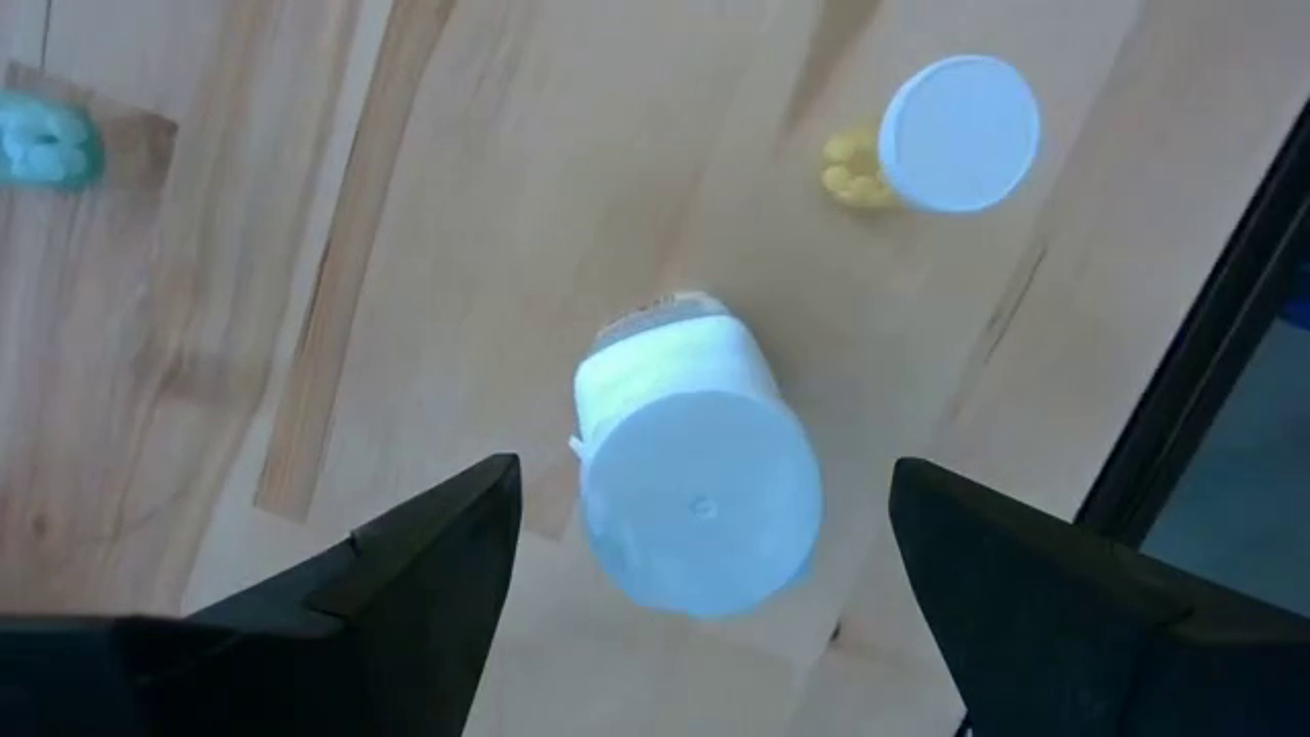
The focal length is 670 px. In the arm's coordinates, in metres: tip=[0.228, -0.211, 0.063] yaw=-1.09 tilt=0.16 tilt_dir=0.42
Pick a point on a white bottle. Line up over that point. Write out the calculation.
White bottle: at (692, 486)
Going straight down, the gripper lands at: (721, 490)
Offset right in the image ≈ -0.005 m
Offset up in the image ≈ 0.005 m
Image right, in the arm's axes = (cos(yaw), sin(yaw)) = (cos(-1.09), sin(-1.09)) = (0.462, -0.887)
Image up, in the arm's axes = (-sin(yaw), cos(yaw)) = (0.887, 0.462)
Move = offset right * image right + offset up * image up = -0.005 * (0.462, -0.887) + 0.005 * (0.887, 0.462) = (0.002, 0.007) m
Target = tip + move = (0.228, -0.211) + (0.002, 0.007) = (0.230, -0.204) m
Length of the move = sqrt(0.002^2 + 0.007^2) = 0.007 m
Lined up already (within 0.02 m)? 0.007 < 0.02, so yes
